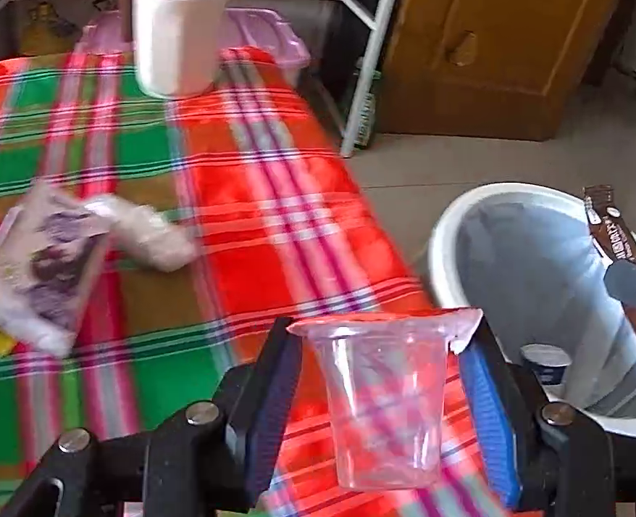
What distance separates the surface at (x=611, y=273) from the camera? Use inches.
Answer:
Approximately 6.2 in.
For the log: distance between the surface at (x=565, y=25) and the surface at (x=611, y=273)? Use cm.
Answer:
Best guess: 145.4 cm.
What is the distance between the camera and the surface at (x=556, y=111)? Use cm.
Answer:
Looks like 145.4 cm.
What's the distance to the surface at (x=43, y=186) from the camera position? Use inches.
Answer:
About 7.7 in.
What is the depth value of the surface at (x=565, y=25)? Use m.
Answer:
About 1.172 m from the camera.
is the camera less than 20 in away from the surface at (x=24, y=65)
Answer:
yes
